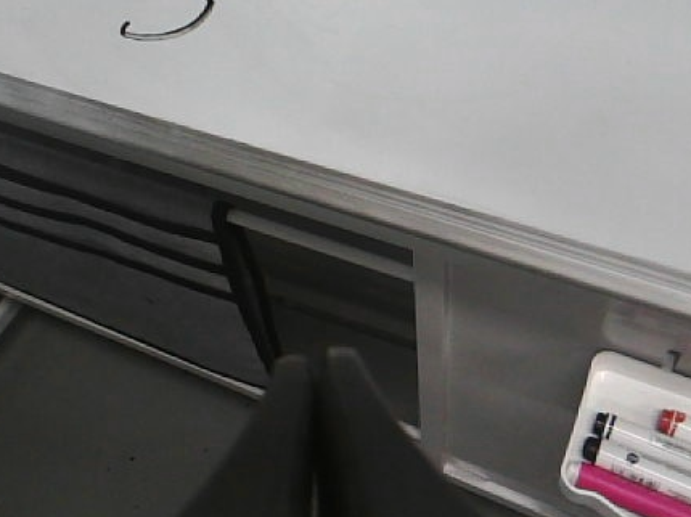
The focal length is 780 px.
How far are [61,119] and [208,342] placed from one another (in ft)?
1.045

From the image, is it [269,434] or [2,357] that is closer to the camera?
[269,434]

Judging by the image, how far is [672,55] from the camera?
30.4 centimetres

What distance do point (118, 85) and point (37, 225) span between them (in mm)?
280

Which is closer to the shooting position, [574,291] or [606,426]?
[574,291]

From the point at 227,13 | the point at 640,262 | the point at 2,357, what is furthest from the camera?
the point at 2,357

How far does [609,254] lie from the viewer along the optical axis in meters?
0.345

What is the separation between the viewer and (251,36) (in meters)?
0.374

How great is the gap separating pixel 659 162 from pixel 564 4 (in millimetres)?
75

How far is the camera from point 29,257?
28.61 inches

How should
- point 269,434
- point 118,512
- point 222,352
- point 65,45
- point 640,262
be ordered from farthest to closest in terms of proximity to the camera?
point 118,512 → point 222,352 → point 65,45 → point 640,262 → point 269,434

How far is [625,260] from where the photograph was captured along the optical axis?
1.125ft

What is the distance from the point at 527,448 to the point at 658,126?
0.367m

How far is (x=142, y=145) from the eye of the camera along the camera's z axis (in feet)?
1.380

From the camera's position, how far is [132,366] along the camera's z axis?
4.204 feet

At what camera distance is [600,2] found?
0.307m

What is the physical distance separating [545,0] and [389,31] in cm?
6.8

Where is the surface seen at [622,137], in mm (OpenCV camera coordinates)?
(113, -50, 324)

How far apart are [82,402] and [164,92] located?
96.5 cm

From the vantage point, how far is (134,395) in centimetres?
125.8

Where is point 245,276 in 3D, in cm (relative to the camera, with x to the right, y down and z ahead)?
(-7.5, 1.4, 58.4)

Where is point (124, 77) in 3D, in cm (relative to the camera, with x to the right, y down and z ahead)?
(-11.9, -9.7, 41.4)

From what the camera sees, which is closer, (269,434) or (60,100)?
(269,434)
